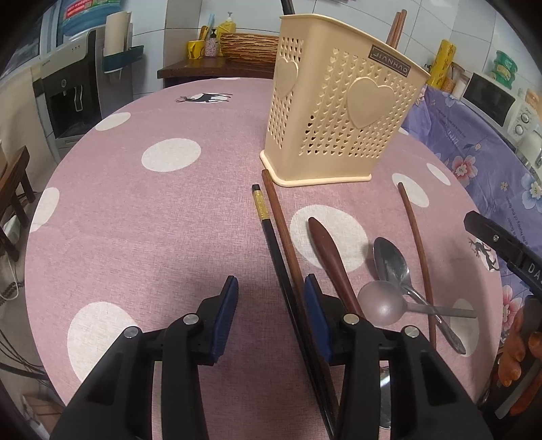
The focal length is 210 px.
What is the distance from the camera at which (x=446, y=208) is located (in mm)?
250

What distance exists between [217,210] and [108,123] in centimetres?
29.8

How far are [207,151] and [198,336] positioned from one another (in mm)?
198

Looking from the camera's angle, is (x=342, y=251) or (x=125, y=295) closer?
(x=125, y=295)

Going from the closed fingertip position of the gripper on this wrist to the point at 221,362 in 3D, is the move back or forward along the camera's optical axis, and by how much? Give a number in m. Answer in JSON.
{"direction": "back", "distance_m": 0.031}

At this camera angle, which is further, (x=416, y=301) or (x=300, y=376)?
(x=416, y=301)

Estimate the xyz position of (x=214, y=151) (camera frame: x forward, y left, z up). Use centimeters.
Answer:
(21.7, 6.4, 8.5)

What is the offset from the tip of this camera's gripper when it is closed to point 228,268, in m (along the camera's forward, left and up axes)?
(0.007, 0.029, 0.007)

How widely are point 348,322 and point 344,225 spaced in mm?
121

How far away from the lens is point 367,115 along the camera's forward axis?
0.150 metres

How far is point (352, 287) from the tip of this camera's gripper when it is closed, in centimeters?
6.3

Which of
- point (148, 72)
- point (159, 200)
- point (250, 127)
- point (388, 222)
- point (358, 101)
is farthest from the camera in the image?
point (148, 72)

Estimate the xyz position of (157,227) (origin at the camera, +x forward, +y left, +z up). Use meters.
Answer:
(0.146, 0.089, 0.000)

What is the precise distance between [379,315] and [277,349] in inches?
3.20

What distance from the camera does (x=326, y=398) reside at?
3.55 inches

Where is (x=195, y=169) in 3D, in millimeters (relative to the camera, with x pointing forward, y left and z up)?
(194, 76, 58)

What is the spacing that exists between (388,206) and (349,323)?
0.609 ft

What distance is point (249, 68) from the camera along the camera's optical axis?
588 millimetres

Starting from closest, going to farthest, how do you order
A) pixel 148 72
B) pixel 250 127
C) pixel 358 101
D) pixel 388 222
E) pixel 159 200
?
pixel 358 101 → pixel 159 200 → pixel 388 222 → pixel 250 127 → pixel 148 72

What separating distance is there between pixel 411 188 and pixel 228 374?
1.037 feet

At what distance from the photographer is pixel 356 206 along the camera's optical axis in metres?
0.200

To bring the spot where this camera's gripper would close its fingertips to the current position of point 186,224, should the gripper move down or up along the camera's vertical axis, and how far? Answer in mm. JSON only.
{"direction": "up", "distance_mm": 37}

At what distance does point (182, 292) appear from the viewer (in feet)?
0.397

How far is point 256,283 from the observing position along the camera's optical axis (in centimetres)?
13.5

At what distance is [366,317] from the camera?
12.9cm

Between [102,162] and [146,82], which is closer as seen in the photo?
[102,162]

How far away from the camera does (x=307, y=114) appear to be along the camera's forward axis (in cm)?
13.8
